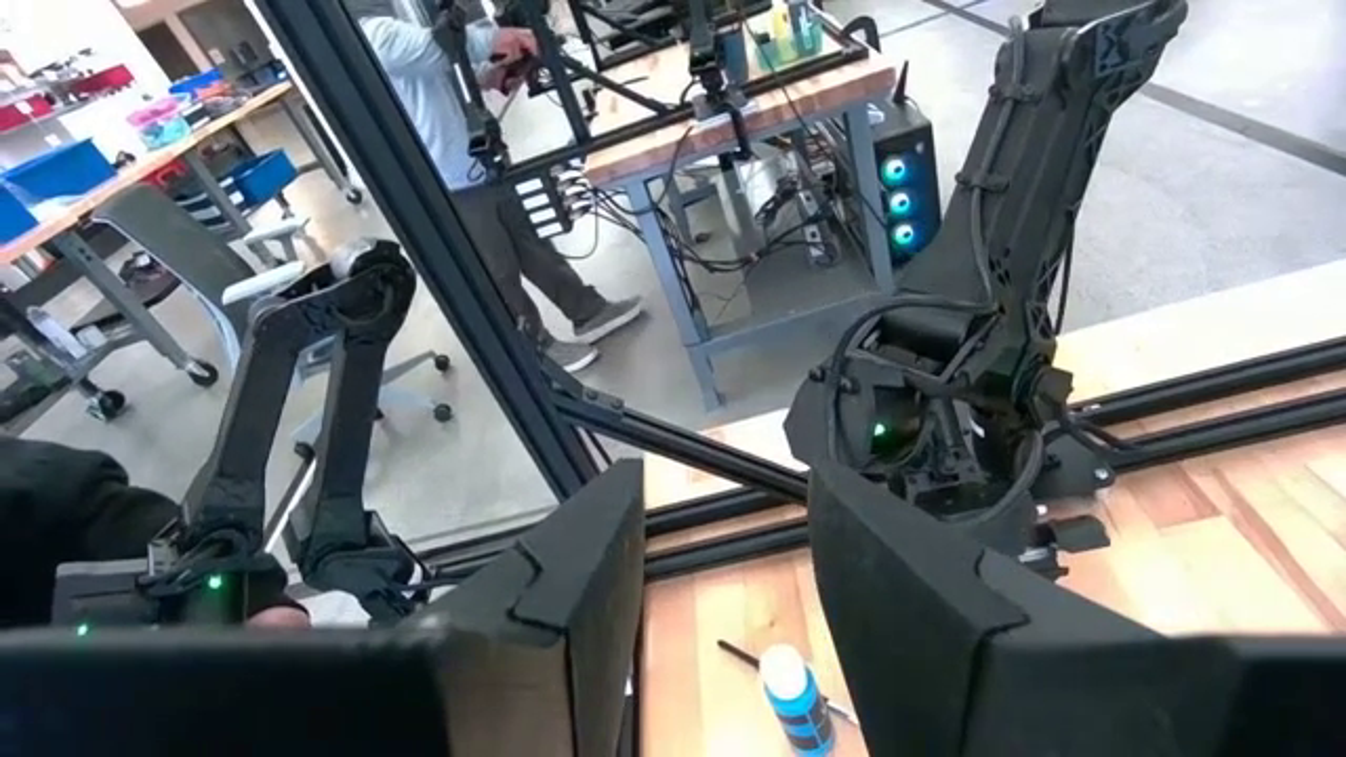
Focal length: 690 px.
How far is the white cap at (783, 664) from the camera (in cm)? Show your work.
Physical size ≈ 3.3 cm
Edge pixels: (783, 644), (783, 699)
Size in pixels = 699 − 644 = 55 px
Distance from the camera = focal length × physical size / size in pixels = 690 × 3.3 / 55 = 41.4 cm
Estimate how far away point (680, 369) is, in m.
2.302
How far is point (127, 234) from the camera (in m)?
2.056
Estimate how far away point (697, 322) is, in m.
1.981
